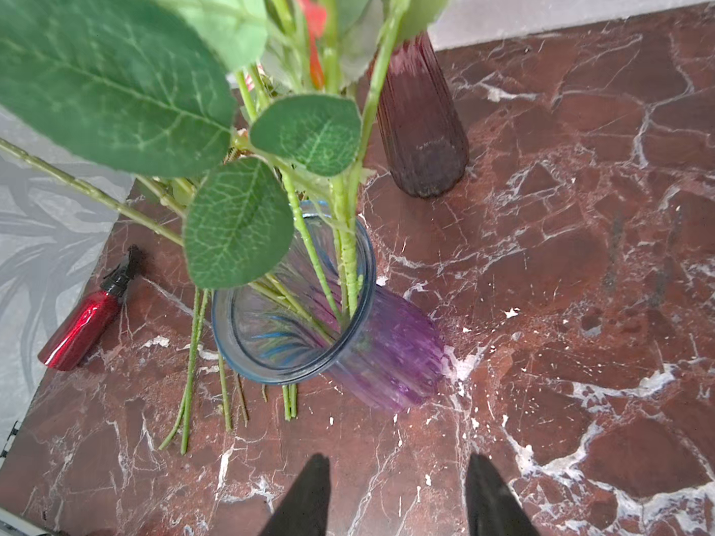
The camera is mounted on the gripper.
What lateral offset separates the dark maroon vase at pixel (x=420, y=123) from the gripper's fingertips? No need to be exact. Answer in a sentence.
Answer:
The left/right gap between the gripper fingers and the dark maroon vase at pixel (x=420, y=123) measures 3 cm right.
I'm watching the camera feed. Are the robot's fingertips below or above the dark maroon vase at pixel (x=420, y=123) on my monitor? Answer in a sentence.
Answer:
In the camera image, the robot's fingertips are below the dark maroon vase at pixel (x=420, y=123).
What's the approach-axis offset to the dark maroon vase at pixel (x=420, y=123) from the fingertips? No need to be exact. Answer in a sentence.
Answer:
The approach depth from the fingertips to the dark maroon vase at pixel (x=420, y=123) is about 32 cm.
